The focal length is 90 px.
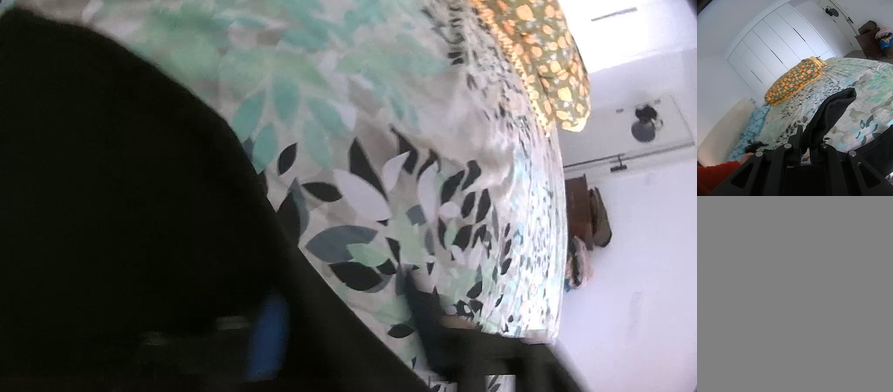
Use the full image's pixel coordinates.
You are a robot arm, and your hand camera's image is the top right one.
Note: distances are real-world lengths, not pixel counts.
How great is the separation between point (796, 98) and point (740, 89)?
1.965 m

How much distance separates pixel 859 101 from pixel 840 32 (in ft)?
9.733

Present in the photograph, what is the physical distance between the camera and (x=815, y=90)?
880 mm

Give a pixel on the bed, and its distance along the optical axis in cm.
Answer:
[871,78], 40.5 cm

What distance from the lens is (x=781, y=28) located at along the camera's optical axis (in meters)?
1.888

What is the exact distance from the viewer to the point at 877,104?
0.275 m

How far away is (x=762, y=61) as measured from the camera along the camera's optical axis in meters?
2.262

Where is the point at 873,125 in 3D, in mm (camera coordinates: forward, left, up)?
(238, -282, -95)

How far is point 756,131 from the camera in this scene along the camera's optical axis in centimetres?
113.3

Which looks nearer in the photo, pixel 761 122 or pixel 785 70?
pixel 761 122

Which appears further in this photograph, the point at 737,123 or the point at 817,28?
the point at 817,28

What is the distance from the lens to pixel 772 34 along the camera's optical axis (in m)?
1.954

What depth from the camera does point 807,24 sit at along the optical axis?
1825 mm

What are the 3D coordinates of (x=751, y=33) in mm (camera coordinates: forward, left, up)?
(1906, 1261, 1775)

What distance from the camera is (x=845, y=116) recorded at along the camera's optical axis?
388mm

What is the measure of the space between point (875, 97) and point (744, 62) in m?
2.856

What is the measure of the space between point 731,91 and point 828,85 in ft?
7.304

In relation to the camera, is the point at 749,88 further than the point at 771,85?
Yes
